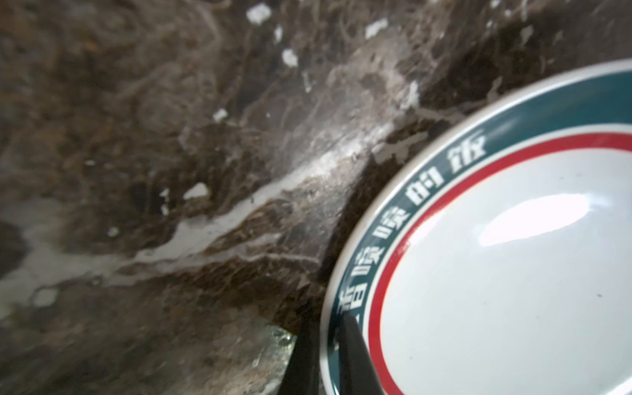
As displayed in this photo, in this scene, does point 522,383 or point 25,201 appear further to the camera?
point 522,383

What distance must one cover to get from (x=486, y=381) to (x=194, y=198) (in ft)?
0.48

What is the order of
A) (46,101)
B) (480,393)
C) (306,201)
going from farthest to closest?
(480,393) > (306,201) > (46,101)

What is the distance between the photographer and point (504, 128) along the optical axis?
7.3 centimetres

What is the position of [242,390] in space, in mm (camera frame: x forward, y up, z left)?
(100, -67, 27)

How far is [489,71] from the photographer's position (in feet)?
0.26

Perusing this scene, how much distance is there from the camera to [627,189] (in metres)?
0.09

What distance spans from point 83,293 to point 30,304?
0.40 inches

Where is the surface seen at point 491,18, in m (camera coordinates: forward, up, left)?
(0.073, 0.051, -0.054)

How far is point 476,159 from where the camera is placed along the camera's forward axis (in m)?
0.08

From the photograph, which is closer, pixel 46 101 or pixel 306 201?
pixel 46 101

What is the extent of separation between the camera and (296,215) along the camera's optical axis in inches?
3.09

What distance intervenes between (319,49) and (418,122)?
0.04m

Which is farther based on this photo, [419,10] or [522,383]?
[522,383]

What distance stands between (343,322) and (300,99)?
6.8 cm

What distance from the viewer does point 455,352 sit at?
11.1 centimetres

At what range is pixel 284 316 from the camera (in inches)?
3.64

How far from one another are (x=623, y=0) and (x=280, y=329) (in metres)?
0.17

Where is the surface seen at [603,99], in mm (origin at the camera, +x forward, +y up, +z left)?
(69, 26, -83)

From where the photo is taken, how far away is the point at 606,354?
0.12m

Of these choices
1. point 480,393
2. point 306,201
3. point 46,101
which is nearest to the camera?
point 46,101

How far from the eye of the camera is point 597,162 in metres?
0.08

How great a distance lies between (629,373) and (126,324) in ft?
0.74
